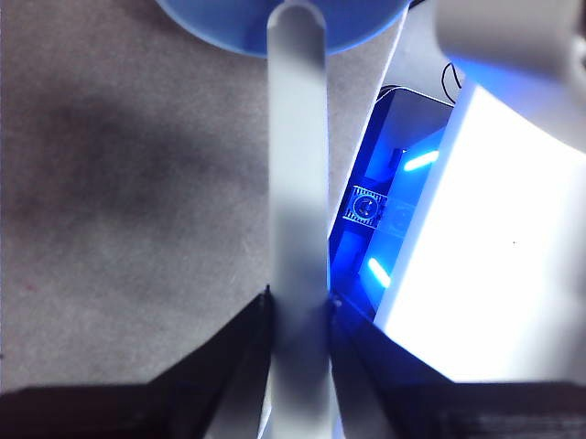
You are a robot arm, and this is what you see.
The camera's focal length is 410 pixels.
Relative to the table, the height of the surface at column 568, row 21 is 95 mm.
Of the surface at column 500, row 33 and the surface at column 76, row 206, the surface at column 500, row 33 is higher.
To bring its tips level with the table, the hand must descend 107 mm.
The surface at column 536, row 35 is 88 mm above the table.
